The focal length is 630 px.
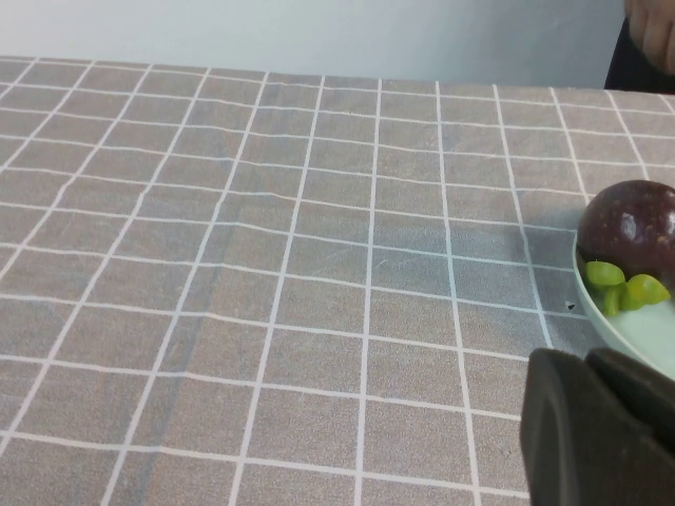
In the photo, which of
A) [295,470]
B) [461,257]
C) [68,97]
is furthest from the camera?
[68,97]

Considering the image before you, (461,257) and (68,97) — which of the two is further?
(68,97)

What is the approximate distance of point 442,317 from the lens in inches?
14.68

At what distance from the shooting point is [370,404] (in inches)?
12.89

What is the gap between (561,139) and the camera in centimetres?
52.2

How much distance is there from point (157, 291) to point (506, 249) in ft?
0.734

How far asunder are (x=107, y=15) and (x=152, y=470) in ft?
1.853

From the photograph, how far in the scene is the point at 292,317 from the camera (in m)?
0.372

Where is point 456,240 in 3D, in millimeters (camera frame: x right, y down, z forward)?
(82, -14, 424)

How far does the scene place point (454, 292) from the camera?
0.388 meters

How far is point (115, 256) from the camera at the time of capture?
16.15 inches

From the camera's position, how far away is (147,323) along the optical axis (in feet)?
1.206

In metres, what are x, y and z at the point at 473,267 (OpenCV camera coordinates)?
(0.089, 0.004, 0.405)

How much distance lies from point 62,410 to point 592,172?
39.5 centimetres

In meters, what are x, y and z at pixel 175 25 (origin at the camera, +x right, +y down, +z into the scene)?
(-0.175, -0.261, 0.711)

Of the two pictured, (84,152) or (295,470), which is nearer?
(295,470)

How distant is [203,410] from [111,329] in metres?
0.081

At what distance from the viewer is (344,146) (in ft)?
1.691

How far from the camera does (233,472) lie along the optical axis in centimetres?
29.9

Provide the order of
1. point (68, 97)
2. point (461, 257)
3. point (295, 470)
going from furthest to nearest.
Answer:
point (68, 97) > point (461, 257) > point (295, 470)

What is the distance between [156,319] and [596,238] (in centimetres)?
26.6

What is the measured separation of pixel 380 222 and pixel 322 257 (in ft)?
0.176

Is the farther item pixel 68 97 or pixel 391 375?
pixel 68 97
